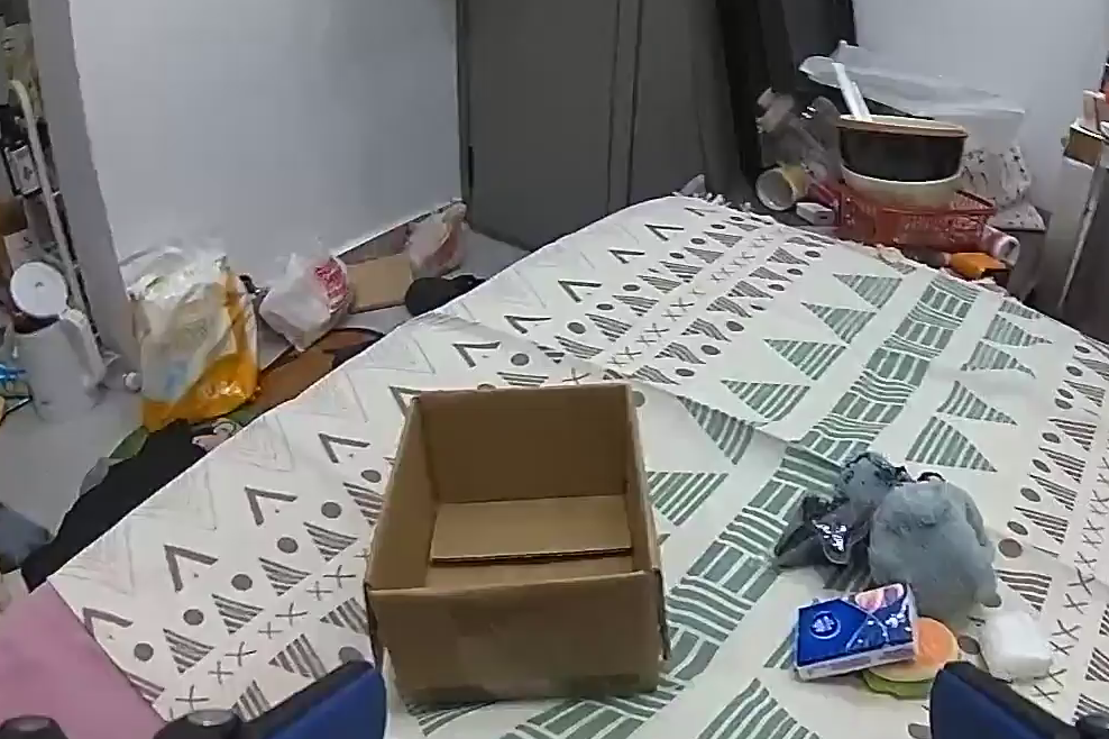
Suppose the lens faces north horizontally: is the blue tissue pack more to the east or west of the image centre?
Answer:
east
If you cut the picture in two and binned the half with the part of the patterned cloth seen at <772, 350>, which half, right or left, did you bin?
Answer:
right
